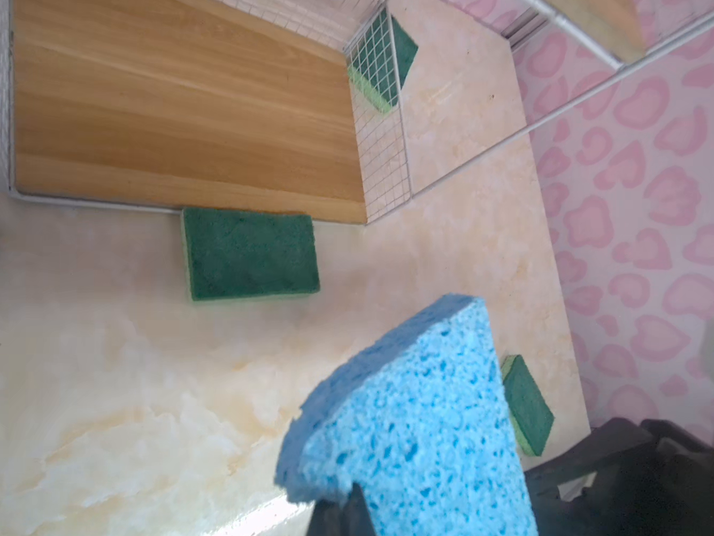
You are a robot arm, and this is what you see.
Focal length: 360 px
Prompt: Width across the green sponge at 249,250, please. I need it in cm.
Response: About 6.8 cm, judging by the image.

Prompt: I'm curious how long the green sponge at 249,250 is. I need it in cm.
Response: 11.1 cm.

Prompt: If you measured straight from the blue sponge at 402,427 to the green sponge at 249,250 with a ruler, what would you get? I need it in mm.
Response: Roughly 237 mm.

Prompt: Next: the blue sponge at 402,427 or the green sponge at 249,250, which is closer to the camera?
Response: The blue sponge, by the look of it.

